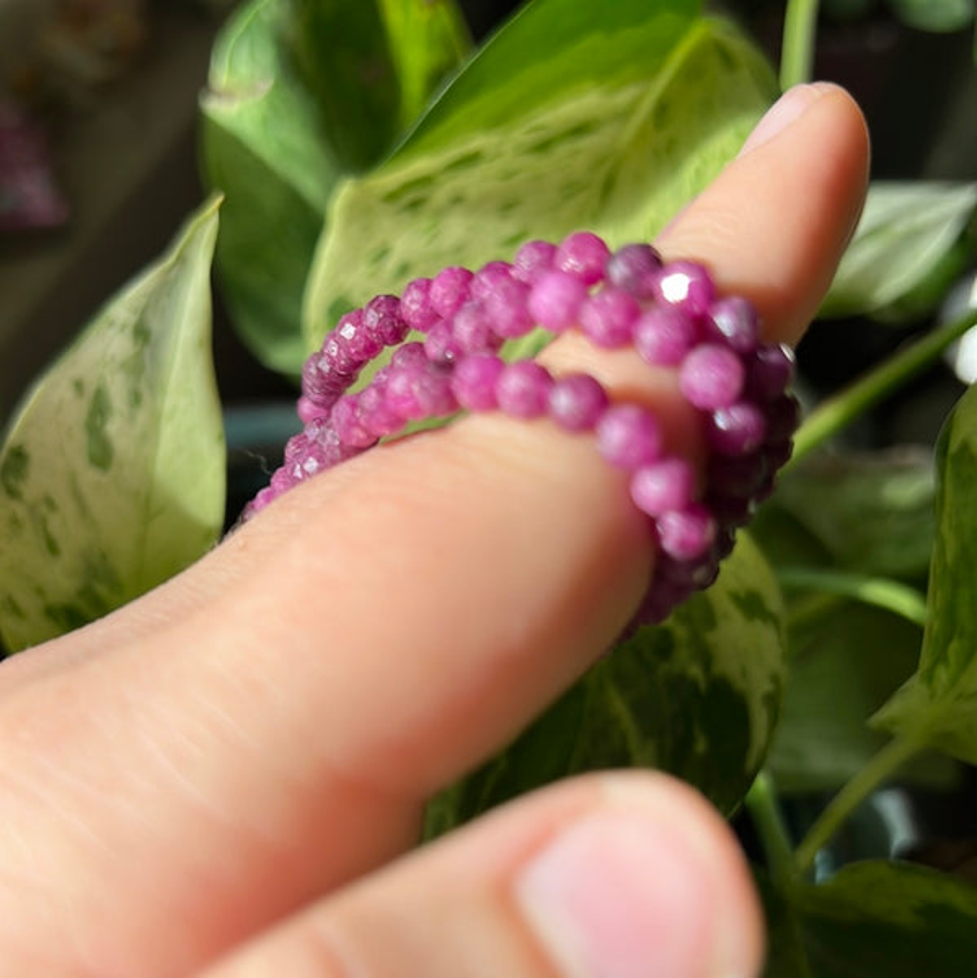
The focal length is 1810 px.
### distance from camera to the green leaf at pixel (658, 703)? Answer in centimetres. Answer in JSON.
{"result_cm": 16.4}

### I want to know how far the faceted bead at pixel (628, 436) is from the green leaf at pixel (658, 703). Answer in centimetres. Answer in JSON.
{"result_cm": 5.2}

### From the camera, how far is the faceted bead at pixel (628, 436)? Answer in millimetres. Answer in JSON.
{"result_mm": 117}

